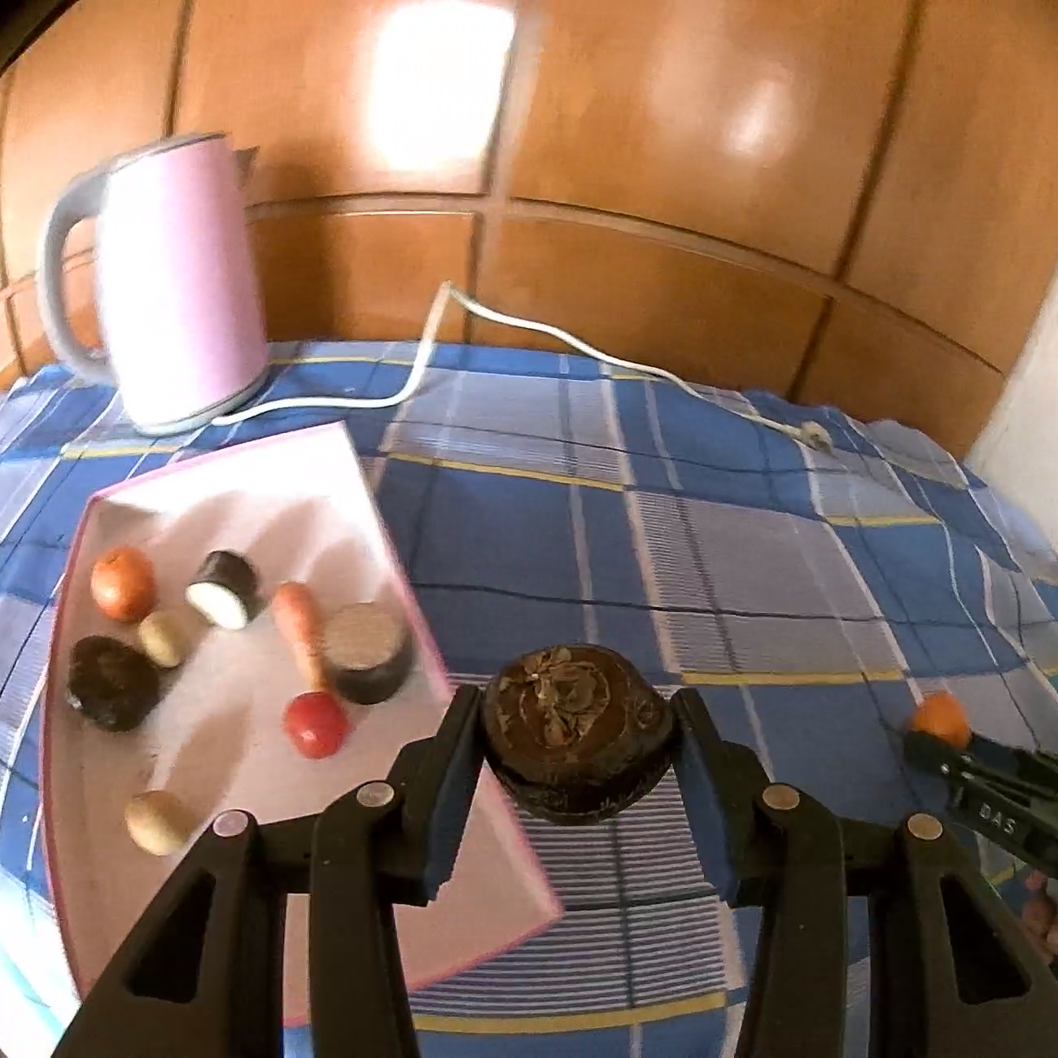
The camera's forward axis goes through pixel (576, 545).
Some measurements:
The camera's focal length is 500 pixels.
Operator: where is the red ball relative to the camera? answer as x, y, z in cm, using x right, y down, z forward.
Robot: (-9.5, 5.8, 16.1)
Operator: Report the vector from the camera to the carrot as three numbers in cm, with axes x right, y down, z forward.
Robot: (-12.0, 2.8, 19.3)
